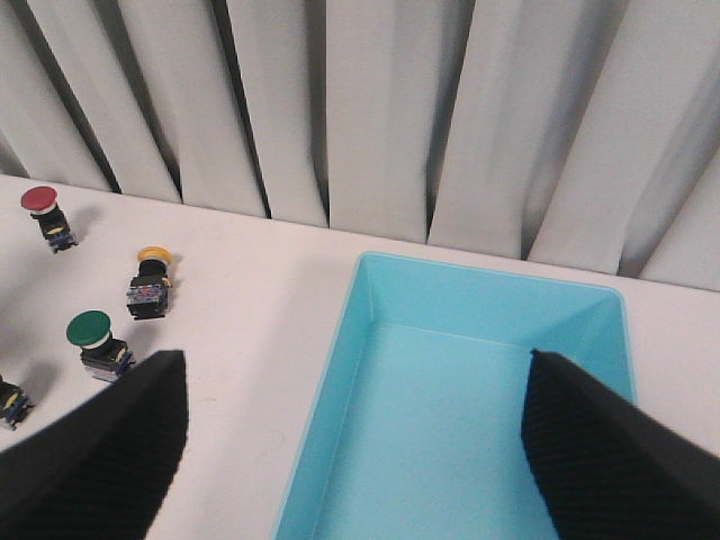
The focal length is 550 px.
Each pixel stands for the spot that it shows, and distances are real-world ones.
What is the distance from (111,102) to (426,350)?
436 mm

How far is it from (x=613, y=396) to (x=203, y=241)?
0.64 meters

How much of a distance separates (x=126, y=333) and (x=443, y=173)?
0.38 m

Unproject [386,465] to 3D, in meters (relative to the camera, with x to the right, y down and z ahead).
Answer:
(0.026, 0.184, 0.491)

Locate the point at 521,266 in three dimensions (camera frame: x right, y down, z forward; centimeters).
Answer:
(19.6, 1.1, 66.0)

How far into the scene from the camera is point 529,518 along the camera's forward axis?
0.46 m

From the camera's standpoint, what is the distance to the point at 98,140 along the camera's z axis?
672 millimetres

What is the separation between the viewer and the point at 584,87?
50.4cm

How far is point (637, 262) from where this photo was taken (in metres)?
0.64

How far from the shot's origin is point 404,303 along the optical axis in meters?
0.56

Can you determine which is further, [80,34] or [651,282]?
[651,282]

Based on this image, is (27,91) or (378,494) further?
(27,91)

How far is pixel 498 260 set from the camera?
0.67 metres

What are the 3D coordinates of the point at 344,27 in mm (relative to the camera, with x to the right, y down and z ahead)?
(-10, -197, 478)

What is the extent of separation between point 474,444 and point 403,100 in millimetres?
322

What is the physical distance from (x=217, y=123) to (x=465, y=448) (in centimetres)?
41.7

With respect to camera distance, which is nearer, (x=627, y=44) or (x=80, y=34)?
(x=627, y=44)

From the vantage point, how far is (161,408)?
0.338 ft

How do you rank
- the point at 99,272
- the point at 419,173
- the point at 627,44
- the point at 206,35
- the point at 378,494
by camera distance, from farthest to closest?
the point at 99,272, the point at 419,173, the point at 206,35, the point at 378,494, the point at 627,44

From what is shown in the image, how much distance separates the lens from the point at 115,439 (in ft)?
0.28

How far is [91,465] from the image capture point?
7.9 centimetres

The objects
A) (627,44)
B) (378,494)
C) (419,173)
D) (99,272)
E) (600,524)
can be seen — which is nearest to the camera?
(600,524)

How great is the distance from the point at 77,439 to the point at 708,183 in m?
0.58
